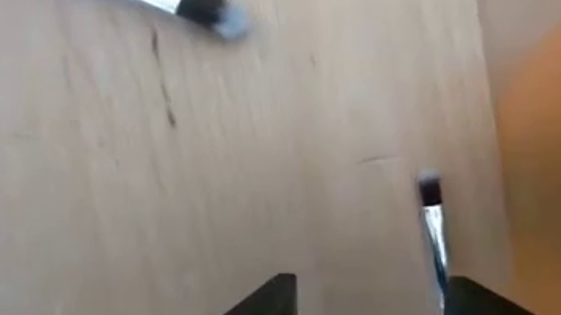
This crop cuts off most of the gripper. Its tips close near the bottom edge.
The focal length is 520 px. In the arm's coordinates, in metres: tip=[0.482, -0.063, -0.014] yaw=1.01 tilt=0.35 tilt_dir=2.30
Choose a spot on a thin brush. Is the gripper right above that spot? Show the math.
Thin brush: at (433, 237)
Spot straight below the gripper: (377, 296)
Gap right in the image ≈ 0.011 m
Gap up in the image ≈ 0.013 m
Image right, in the arm's axes = (cos(yaw), sin(yaw)) = (cos(1.01), sin(1.01)) = (0.532, 0.847)
Image up, in the arm's axes = (-sin(yaw), cos(yaw)) = (-0.847, 0.532)
Move = gap right × image right + gap up × image up = 0.011 × (0.532, 0.847) + 0.013 × (-0.847, 0.532) = (-0.005, 0.016) m
Goal = tip + move = (0.482, -0.063) + (-0.005, 0.016) = (0.477, -0.047) m
Distance to move = √((-0.005)² + 0.016²) = 0.017 m
Lined up (within 0.02 m)? 0.017 < 0.02, so yes
